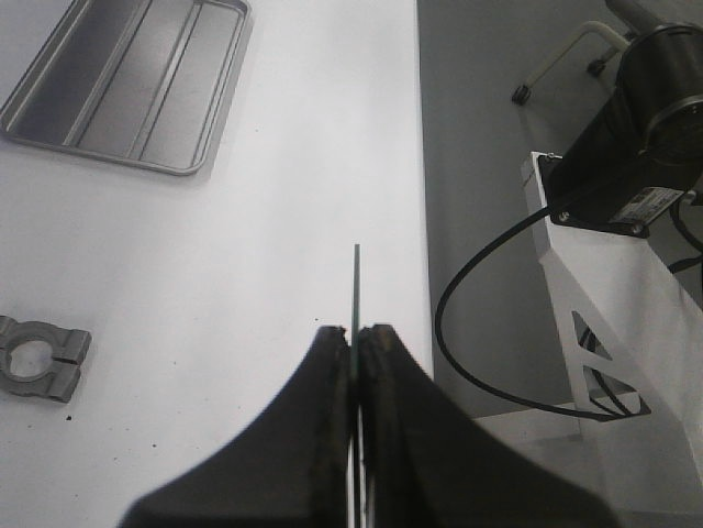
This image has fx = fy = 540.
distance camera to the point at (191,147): 423 mm.
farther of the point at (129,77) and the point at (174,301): The point at (129,77).
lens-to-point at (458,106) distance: 1947 mm.
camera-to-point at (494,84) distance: 2070 mm.
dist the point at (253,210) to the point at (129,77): 163 mm.
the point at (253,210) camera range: 405 mm.
